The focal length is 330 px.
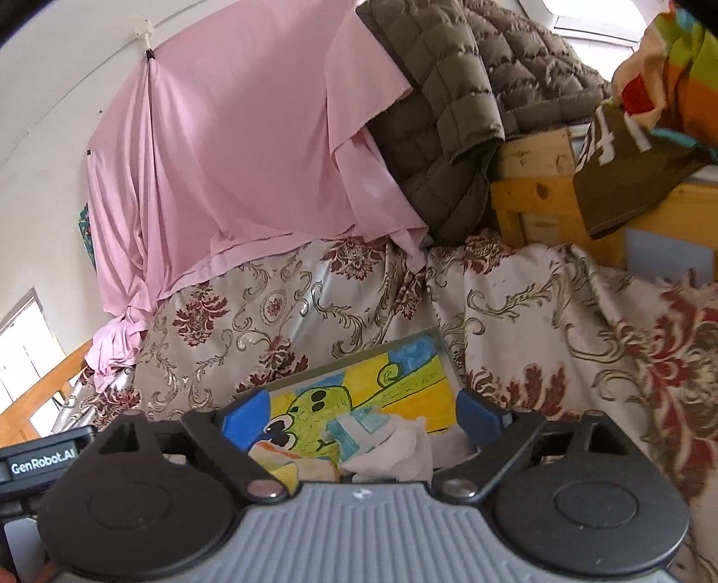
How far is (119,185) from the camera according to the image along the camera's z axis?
92.0 cm

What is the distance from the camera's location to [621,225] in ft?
0.938

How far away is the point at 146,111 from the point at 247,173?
0.520 meters

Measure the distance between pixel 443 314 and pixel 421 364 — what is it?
11.3 cm

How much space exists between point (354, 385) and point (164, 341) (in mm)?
478

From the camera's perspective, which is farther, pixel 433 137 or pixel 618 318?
pixel 433 137

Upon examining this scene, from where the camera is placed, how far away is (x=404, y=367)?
1.465 ft

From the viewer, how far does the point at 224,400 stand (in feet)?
1.706

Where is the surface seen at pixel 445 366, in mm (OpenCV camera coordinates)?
(105, 70, 414)

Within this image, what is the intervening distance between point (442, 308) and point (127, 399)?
669mm

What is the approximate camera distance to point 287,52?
840 millimetres

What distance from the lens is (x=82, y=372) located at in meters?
0.647

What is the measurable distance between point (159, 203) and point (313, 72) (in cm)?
66.1

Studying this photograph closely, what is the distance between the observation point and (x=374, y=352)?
1.573ft

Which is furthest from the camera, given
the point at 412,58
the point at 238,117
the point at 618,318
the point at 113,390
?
the point at 238,117

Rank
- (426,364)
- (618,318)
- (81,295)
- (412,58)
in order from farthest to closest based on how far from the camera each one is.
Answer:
(81,295) > (412,58) > (426,364) > (618,318)

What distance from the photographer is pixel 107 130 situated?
859mm

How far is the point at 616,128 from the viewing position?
230 mm

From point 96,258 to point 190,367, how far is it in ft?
2.729

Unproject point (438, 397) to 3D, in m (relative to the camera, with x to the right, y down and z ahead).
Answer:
(0.086, 0.100, 0.372)

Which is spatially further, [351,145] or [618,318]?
[351,145]

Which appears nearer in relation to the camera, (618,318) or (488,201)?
(618,318)

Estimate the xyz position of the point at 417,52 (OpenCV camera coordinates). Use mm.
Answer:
(105, -509, 502)
